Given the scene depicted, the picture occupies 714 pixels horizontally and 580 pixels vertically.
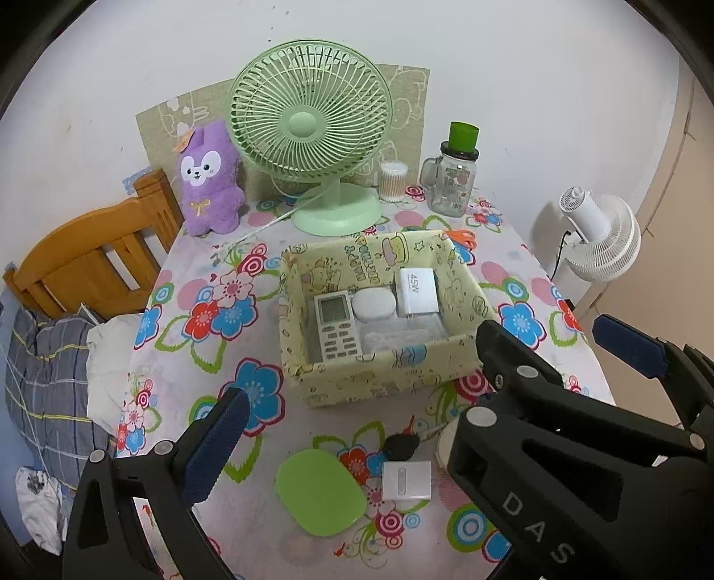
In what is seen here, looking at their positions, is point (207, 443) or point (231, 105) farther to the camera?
point (231, 105)

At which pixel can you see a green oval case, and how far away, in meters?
(320, 498), 0.219 meters

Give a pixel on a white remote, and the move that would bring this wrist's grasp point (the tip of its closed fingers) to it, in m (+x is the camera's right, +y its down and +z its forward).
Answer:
[336,324], offset (-0.028, -0.021, 0.187)

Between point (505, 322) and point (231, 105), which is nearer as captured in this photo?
point (231, 105)

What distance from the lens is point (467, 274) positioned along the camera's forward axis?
0.273m

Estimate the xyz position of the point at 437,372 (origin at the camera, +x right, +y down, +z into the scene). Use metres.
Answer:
(0.075, 0.059, 0.255)

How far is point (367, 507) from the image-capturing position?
220 millimetres

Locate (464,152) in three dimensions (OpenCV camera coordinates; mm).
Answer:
(184, -281, 399)

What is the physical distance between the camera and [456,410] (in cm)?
28.1

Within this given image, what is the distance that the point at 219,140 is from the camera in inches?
14.99

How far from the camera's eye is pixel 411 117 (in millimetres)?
457

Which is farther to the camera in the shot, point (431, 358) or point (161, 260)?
point (161, 260)

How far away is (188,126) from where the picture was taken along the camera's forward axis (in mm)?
371

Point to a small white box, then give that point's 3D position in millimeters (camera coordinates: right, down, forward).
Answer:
(407, 481), at (44, 156, 216)

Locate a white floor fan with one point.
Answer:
(598, 237)

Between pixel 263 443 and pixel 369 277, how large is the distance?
0.235 m

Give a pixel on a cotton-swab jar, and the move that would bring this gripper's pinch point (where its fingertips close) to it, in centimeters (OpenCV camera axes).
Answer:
[394, 181], offset (6.7, -29.2, 36.3)

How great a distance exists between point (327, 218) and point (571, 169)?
30.16 inches

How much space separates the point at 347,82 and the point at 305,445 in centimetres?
40.1

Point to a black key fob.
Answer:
[400,446]

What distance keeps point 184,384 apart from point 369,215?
16.09 inches

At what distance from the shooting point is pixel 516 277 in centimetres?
40.7

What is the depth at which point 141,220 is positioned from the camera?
1.503 feet
